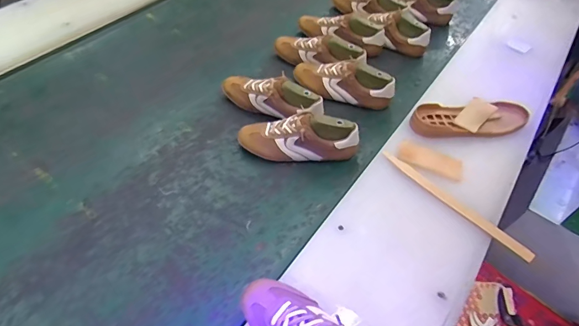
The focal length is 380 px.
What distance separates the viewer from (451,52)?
1126mm

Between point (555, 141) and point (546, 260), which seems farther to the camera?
point (555, 141)

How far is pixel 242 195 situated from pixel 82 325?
1.119ft

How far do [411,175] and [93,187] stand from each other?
0.624 m

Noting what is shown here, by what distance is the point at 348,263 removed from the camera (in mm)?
611

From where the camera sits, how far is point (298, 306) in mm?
512

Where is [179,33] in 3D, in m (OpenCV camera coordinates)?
(-0.336, -0.393, 1.156)

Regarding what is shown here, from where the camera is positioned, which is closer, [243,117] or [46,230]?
[46,230]

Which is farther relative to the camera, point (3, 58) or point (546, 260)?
point (3, 58)

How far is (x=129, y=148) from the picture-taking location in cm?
81.2

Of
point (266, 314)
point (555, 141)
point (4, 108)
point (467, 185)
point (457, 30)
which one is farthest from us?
point (457, 30)

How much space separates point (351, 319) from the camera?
1.822 feet

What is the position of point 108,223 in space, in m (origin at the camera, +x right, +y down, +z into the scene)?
(-0.332, 0.111, 0.694)

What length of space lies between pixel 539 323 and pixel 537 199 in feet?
0.885

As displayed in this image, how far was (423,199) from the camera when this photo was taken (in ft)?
2.318

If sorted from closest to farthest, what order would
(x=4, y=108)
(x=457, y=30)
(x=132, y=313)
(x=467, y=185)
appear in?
(x=132, y=313) → (x=467, y=185) → (x=4, y=108) → (x=457, y=30)

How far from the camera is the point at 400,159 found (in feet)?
2.516

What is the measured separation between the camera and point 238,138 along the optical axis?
0.835 m

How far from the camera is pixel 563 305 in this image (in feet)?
2.867

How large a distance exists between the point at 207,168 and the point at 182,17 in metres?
0.630

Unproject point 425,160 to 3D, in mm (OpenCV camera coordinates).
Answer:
(272, -5, 767)

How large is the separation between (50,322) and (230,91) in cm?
58.3

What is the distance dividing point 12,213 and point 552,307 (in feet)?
3.765
